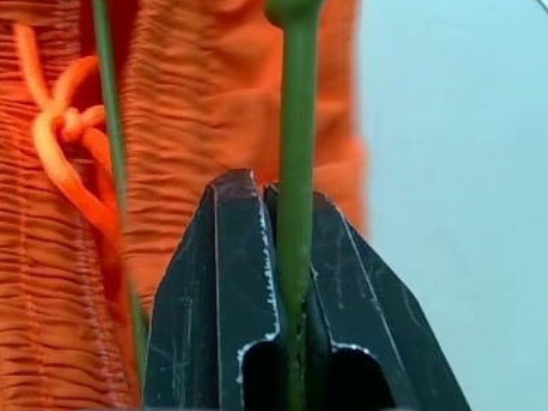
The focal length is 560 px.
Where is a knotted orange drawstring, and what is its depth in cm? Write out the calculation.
Position in the image: (61, 124)
Edge pixels: (34, 141), (99, 129)
Apparent size = sqrt((99 - 34)^2 + (141 - 129)^2) = 66 px
Actual size ≈ 1.5 cm
Depth = focal length * actual size / apparent size = 560 * 1.5 / 66 = 12.7 cm
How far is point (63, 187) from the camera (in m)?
0.124
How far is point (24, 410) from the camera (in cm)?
10.7
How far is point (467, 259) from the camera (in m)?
0.241
